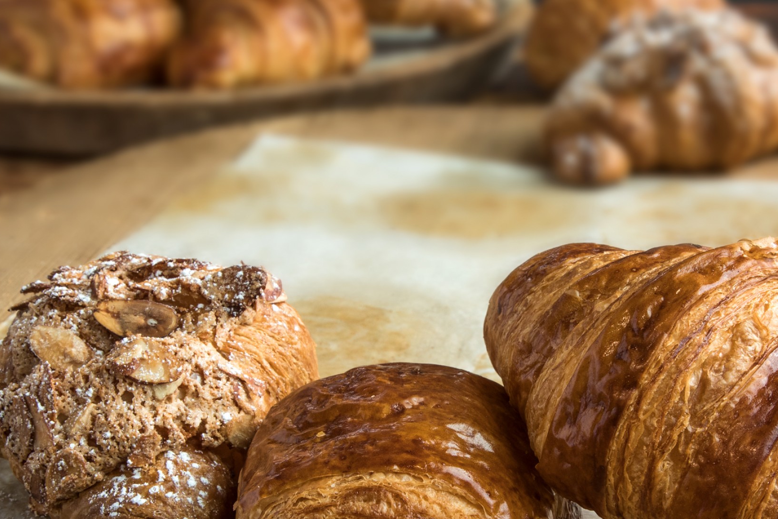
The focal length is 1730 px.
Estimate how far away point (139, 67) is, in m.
0.889
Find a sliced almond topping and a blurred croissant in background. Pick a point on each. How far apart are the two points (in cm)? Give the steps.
Sliced almond topping: at (136, 318), depth ≈ 47.2 cm
Blurred croissant in background: at (691, 99), depth ≈ 76.7 cm
Difference across the image ≈ 22.0 cm
Depth difference = 76.7 − 47.2 = 29.5 cm
Straight-line distance = √(difference across the image² + depth difference²) = √(22.0² + 29.5²) = 36.8 cm
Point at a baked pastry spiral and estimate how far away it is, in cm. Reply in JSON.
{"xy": [714, 415], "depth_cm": 41.6}
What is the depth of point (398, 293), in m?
0.636
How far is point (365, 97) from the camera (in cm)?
89.4
